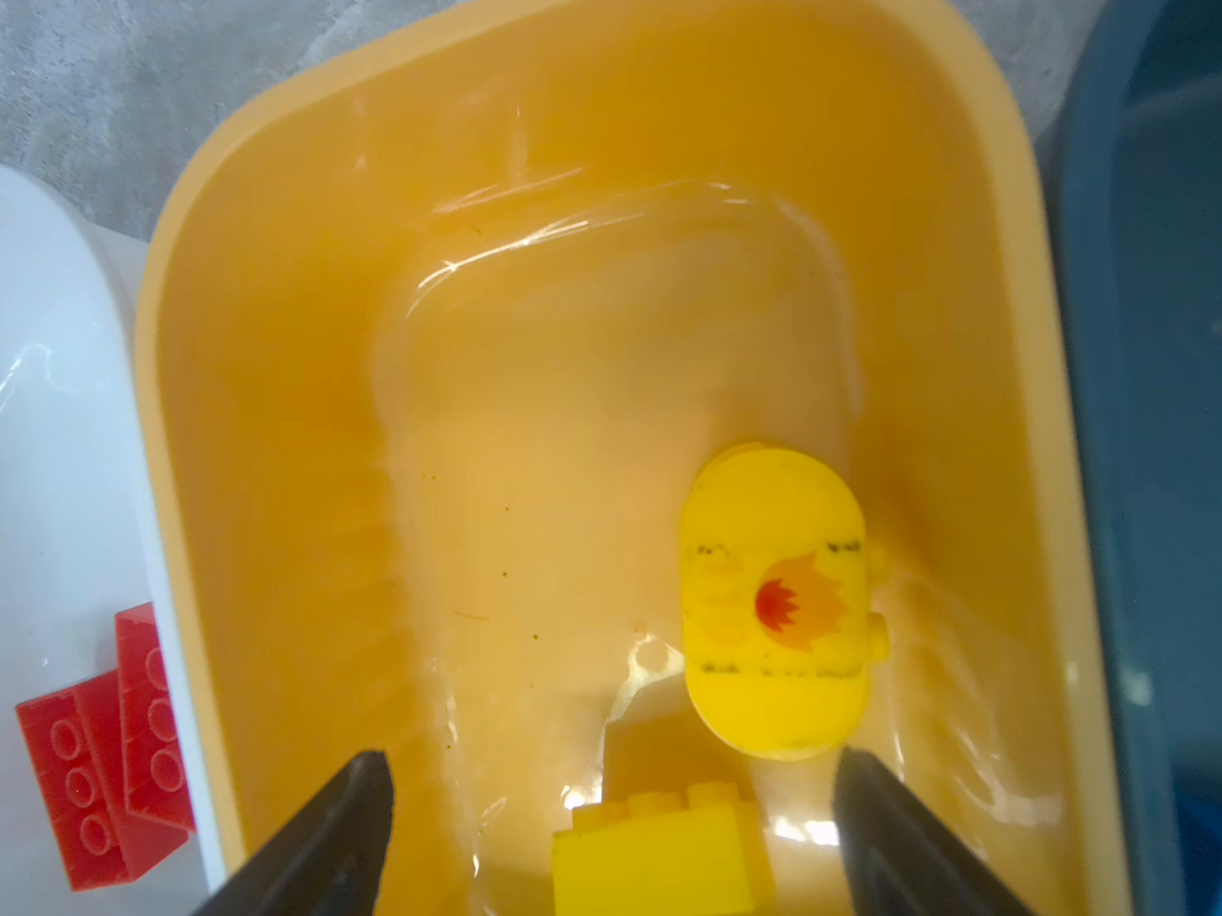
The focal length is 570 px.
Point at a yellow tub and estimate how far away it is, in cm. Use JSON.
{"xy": [641, 220], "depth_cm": 14.8}
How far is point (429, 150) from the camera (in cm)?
11.9
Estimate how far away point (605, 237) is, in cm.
15.2
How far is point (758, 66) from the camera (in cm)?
9.8
